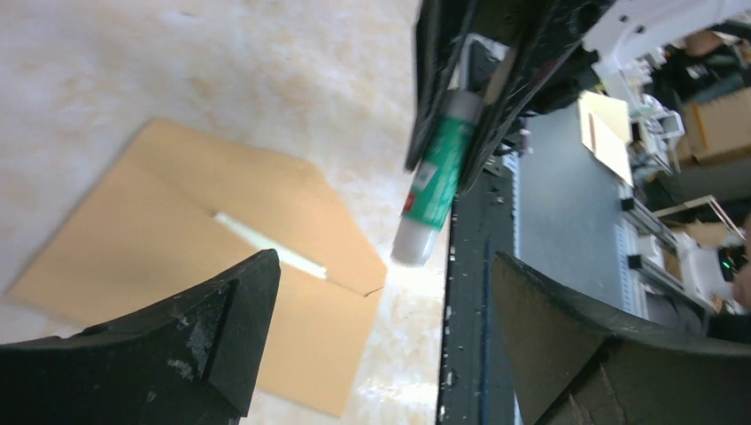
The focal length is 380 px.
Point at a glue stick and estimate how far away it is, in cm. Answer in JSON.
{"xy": [437, 176], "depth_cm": 16.2}
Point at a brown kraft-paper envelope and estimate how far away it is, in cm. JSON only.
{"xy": [142, 243], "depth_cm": 23.1}
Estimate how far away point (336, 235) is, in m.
0.326
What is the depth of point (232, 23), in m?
0.305
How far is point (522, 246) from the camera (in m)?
0.508
